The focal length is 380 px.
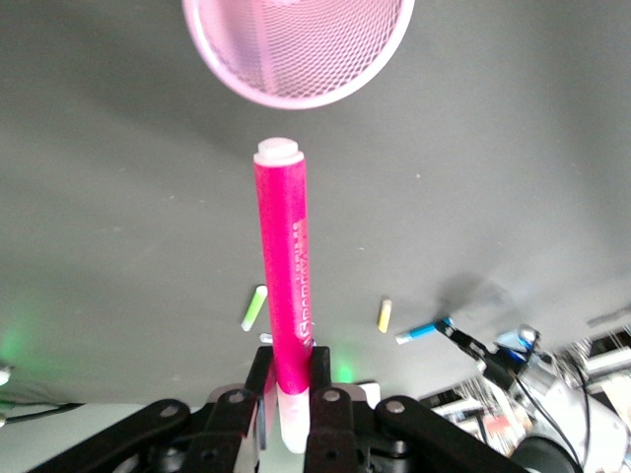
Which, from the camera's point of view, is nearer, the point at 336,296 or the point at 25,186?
the point at 25,186

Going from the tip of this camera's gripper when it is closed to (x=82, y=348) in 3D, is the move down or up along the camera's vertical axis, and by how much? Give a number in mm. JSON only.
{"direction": "down", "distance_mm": 98}

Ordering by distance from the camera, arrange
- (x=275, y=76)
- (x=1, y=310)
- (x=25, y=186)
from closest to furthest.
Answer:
(x=275, y=76) < (x=25, y=186) < (x=1, y=310)

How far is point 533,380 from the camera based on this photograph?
64.3cm

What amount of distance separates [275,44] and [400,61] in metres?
0.12

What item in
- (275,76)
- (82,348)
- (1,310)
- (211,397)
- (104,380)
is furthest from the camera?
(104,380)

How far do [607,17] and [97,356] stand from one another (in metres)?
0.73

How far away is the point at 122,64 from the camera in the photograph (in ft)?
0.79

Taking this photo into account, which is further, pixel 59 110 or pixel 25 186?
pixel 25 186

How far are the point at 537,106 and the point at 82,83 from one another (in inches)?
14.52

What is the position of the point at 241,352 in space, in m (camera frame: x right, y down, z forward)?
(-0.146, 0.210, 0.717)

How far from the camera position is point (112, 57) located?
236mm

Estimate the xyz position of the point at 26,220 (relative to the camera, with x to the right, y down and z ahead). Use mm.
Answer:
(-256, -18, 332)

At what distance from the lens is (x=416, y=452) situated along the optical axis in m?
0.10

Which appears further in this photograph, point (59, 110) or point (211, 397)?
point (59, 110)

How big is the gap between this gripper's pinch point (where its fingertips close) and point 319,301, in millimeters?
438

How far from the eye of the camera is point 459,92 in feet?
1.03

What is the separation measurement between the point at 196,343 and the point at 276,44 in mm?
549

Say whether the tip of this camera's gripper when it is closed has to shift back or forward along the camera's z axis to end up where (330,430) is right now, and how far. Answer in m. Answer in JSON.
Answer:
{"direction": "back", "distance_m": 0.067}

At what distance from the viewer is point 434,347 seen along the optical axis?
38.90 inches

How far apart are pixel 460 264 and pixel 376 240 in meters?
0.19

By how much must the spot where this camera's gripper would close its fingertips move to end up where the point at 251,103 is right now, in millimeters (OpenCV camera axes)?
(-39, -165, 121)

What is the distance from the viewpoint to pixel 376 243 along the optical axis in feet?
1.61

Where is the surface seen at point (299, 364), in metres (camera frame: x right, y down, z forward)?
(-0.007, 0.046, 0.143)

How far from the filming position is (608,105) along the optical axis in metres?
0.36

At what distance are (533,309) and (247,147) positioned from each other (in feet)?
2.76

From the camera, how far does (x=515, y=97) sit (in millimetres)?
331
